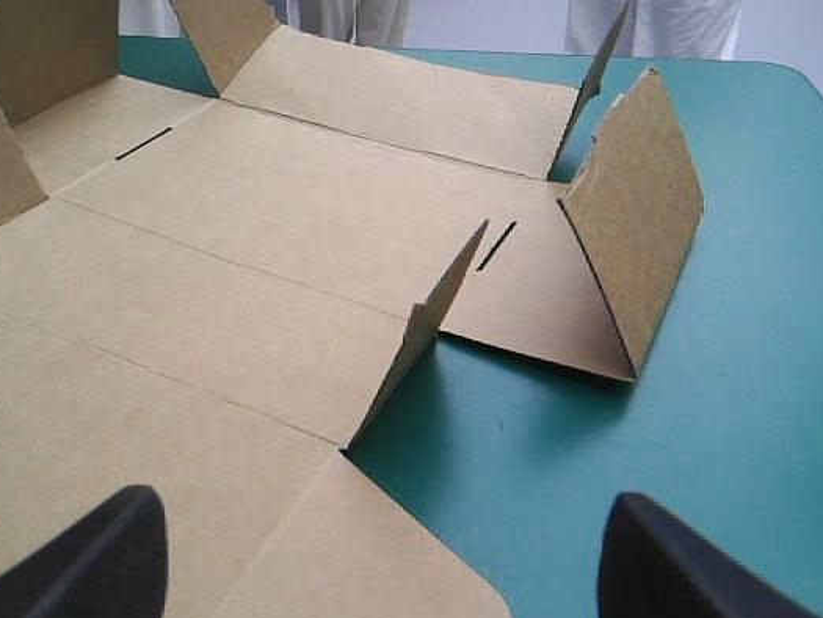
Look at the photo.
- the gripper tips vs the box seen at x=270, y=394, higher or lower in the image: Lower
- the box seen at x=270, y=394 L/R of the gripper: Left
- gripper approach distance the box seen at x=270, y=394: 23.8 cm
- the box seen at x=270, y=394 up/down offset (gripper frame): 8.4 cm down
